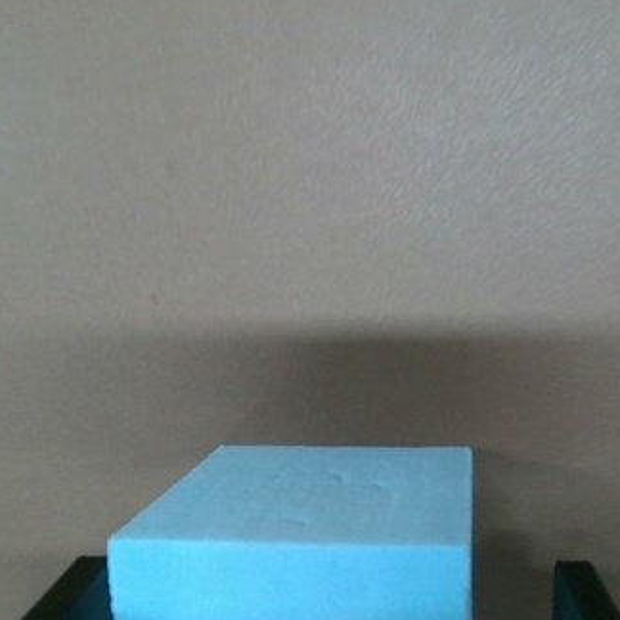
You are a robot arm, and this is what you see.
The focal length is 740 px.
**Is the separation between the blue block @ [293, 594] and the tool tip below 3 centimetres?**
No

